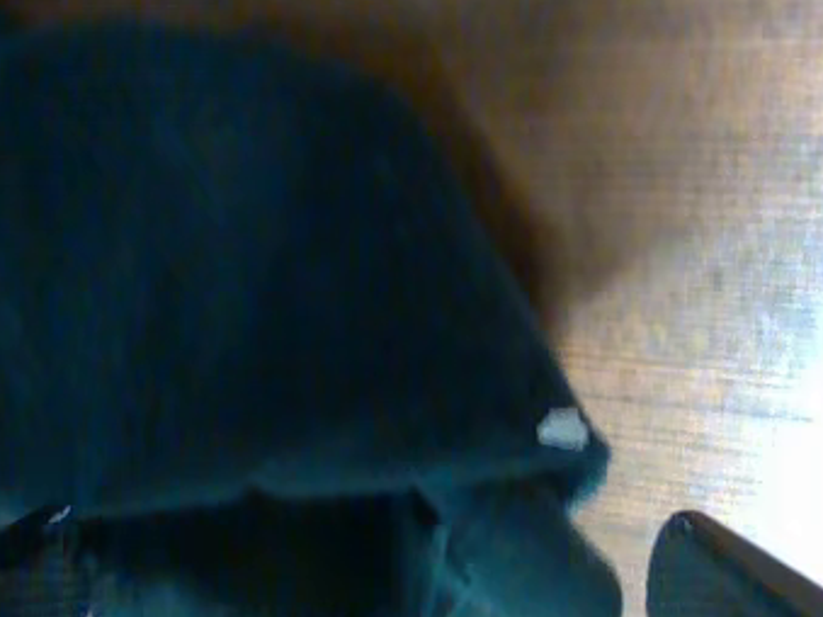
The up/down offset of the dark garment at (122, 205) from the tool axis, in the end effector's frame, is 3 cm up.
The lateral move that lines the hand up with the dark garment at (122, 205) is 3 cm to the left.
